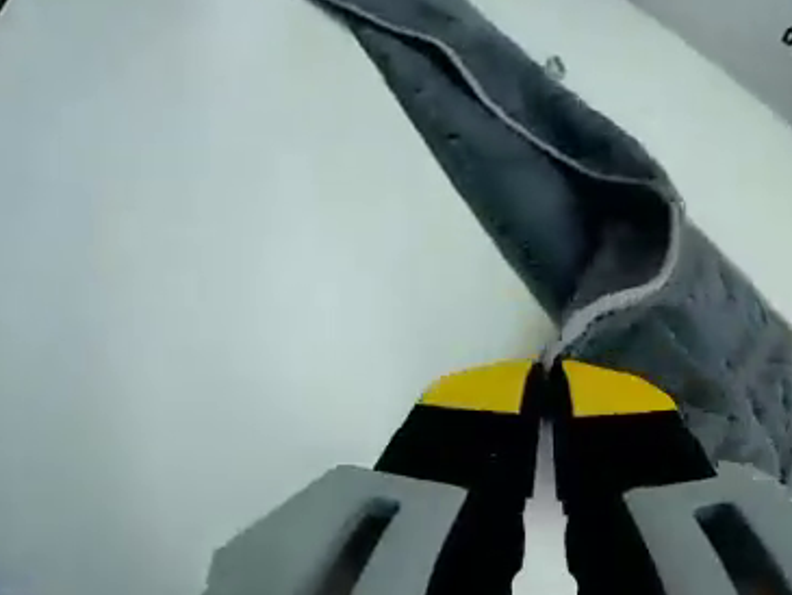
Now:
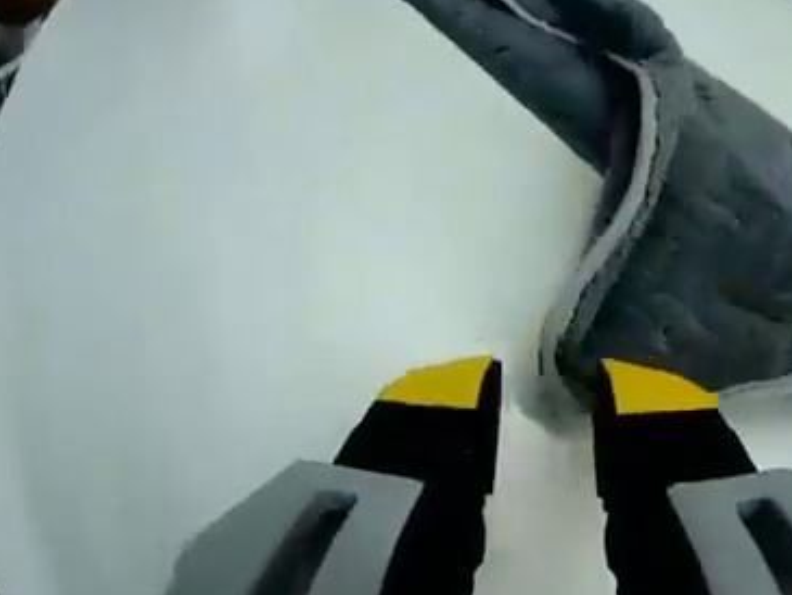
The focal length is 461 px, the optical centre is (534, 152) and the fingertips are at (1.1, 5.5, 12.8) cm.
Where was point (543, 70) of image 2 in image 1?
[493, 166]
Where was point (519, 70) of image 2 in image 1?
[467, 162]
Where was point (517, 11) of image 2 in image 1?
[480, 97]
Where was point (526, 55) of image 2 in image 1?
[478, 147]
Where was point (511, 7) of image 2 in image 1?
[475, 91]
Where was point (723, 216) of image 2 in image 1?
[662, 327]
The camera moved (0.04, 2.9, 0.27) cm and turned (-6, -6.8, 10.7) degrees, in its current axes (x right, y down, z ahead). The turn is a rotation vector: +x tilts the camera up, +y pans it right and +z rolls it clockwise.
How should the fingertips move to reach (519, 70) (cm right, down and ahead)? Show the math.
Same point in image 1: (467, 162)
Lens distortion: small
Without the rotation = (467, 162) rotated by (6, 6.8, -10.7) degrees = (520, 121)
Parallax in y = 121 − 70 = 51 px
Pixels from centre = 121 − 152 = -31 px
Depth = (focal length × move down − pixels from centre × move ahead) ÷ parallax = (461 × 2.9 − (-31) × 0.27) ÷ 51 = (1336.9 − (-8.37)) ÷ 51 = 1345.27 ÷ 51 = 26.4 cm
Right of the camera = (x − centre x) × depth ÷ focal length = (519 − 534) × 26.4 ÷ 461 = -0.9 cm
Down from the camera = (y − centre y) × depth ÷ focal length = (70 − 152) × 26.4 ÷ 461 = -4.7 cm
From the fingertips = (right, down, depth) − fingertips = (-0.9, -4.7, 26.4) − (1.1, 5.5, 12.8) = (-2.0, -10.2, 13.6) cm
Is that point where the fingertips would close? no
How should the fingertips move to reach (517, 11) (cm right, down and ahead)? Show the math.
Same point in image 1: (480, 97)
Lens distortion: too large to triangulate
Estimated depth ≈ 31.5 cm
Right of the camera ≈ -1.2 cm
Down from the camera ≈ -10.0 cm
From the fingertips = (right, down, depth) − fingertips = (-1.2, -10.0, 31.5) − (1.1, 5.5, 12.8) = (-2.3, -15.5, 18.7) cm
Is that point where the fingertips would close? no
